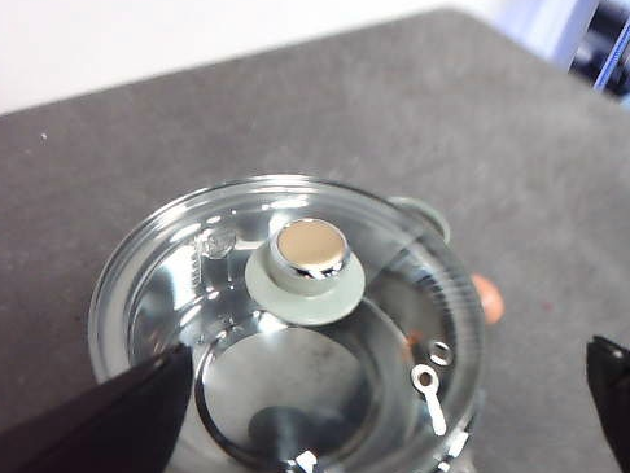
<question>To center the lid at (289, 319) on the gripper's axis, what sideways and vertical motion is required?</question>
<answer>5.7 centimeters to the left, 8.6 centimeters down</answer>
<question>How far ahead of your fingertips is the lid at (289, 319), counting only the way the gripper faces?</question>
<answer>18.0 centimeters</answer>
